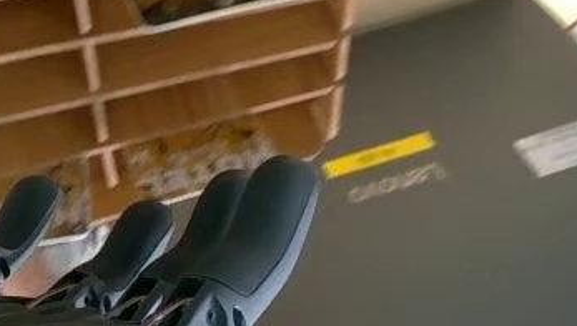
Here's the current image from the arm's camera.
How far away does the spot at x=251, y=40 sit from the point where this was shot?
27.9 centimeters
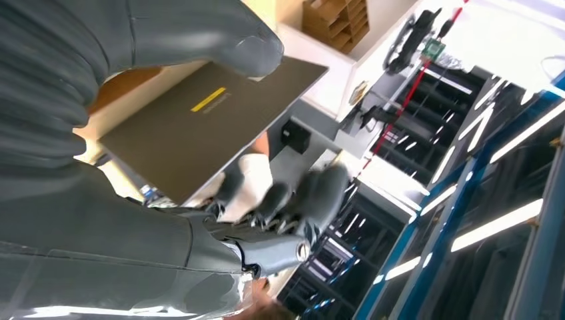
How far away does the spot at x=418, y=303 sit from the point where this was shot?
348.4 centimeters
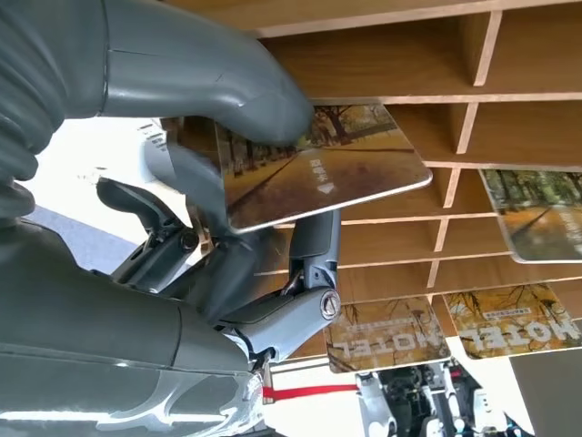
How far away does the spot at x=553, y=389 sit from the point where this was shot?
26.0 centimeters
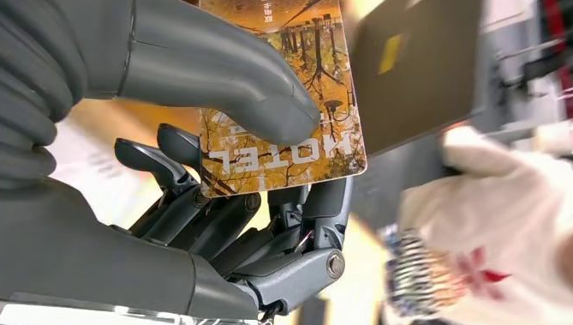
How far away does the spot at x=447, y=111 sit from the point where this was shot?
35.9 centimeters
